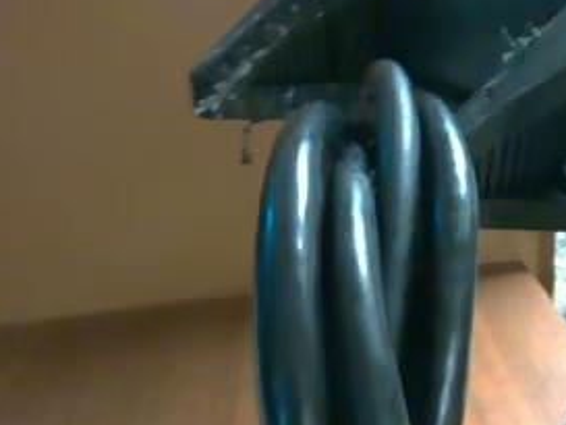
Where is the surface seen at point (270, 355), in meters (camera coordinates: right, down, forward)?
(-0.001, 0.014, 0.065)

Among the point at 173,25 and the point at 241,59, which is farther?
the point at 173,25

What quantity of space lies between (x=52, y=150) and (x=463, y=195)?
901 mm

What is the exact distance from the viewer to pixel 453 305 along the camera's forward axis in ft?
0.231

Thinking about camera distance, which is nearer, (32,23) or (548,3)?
(548,3)

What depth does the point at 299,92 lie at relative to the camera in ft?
0.743

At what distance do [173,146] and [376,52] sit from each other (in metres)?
0.681

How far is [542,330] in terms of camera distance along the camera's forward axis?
75.5 centimetres

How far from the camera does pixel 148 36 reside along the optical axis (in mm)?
855

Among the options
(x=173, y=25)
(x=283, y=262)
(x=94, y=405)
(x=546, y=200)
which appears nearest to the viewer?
(x=283, y=262)

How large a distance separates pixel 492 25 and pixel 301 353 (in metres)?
0.167

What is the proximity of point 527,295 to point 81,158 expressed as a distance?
1.978 feet

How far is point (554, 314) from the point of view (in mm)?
784

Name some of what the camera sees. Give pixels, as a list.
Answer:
- cables [359,332]

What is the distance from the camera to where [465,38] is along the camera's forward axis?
0.211m

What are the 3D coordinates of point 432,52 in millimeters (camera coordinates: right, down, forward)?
(51, -55, 225)

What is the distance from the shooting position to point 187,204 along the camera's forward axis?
929mm

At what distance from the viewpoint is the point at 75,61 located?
0.875 meters
